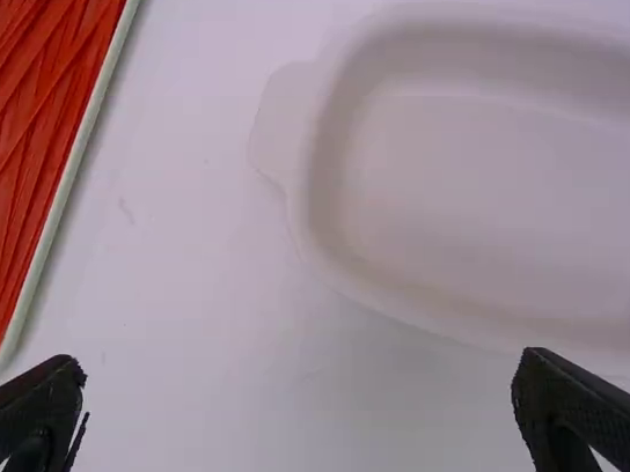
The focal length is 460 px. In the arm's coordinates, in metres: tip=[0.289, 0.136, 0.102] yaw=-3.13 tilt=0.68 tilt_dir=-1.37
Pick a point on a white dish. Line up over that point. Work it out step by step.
White dish: at (481, 196)
Going straight down, the gripper lands at: (344, 338)
Gap right in the picture ≈ 0.073 m
Gap up in the picture ≈ 0.070 m
Picture right, in the arm's axes = (cos(yaw), sin(yaw)) = (cos(-3.13), sin(-3.13)) = (-1.000, -0.012)
Picture up, in the arm's axes = (-sin(yaw), cos(yaw)) = (0.012, -1.000)
Move = gap right × picture right + gap up × picture up = 0.073 × (-1.000, -0.012) + 0.070 × (0.012, -1.000) = (-0.072, -0.071) m
Target = tip + move = (0.289, 0.136) + (-0.072, -0.071) = (0.217, 0.065) m
Distance to move = √((-0.072)² + (-0.071)²) = 0.101 m
Lined up to begin with (within 0.02 m)? 0.101 ≥ 0.02, so no
